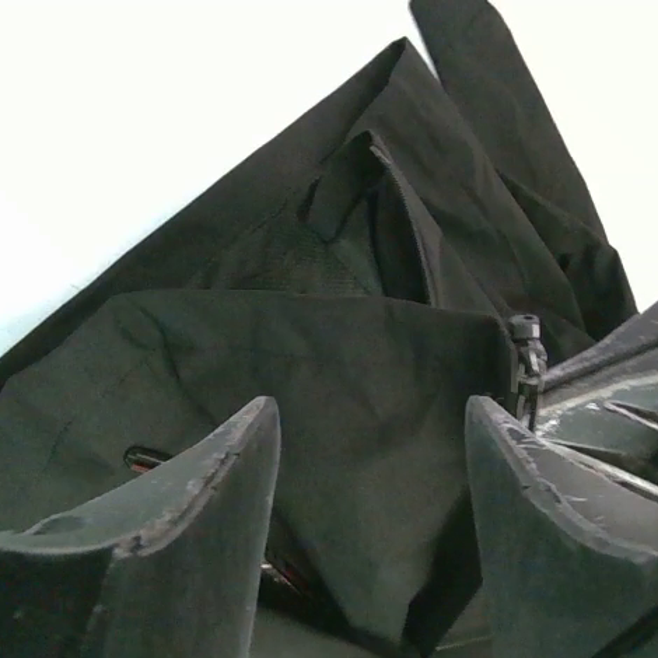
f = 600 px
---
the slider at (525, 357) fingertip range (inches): 2.6
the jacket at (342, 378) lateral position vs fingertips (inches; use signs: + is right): -0.5
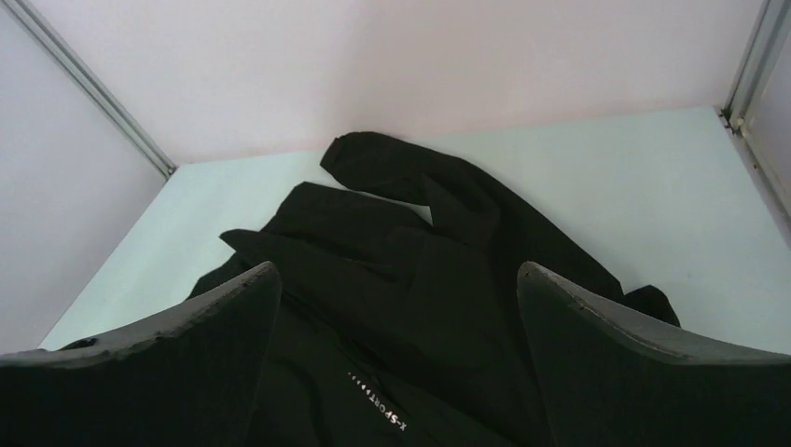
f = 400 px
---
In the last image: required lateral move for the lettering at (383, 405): left
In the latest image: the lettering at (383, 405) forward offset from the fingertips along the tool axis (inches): 1.7
